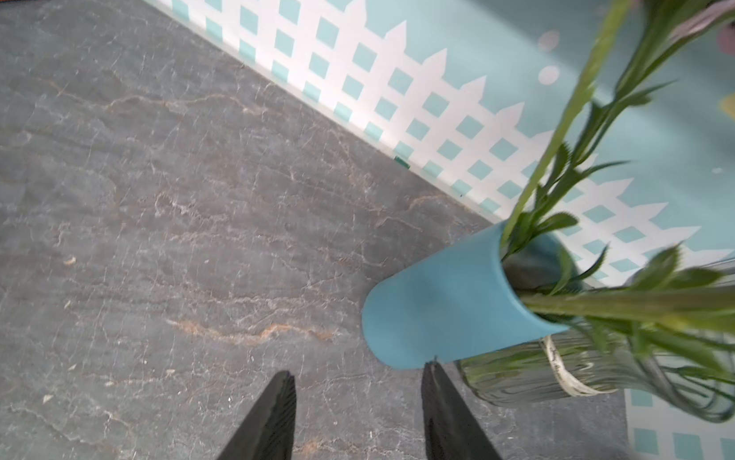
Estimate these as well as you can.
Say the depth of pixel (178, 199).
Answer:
34.0 centimeters.
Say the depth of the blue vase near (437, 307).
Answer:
24.4 centimeters.
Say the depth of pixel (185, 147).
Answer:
36.7 centimeters.
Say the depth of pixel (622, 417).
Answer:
46.4 centimeters.
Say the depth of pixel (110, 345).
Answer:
26.8 centimeters.
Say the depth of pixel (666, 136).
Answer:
38.0 centimeters.
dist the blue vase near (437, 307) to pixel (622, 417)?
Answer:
43.8 centimeters.
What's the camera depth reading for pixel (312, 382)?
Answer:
32.2 centimeters.
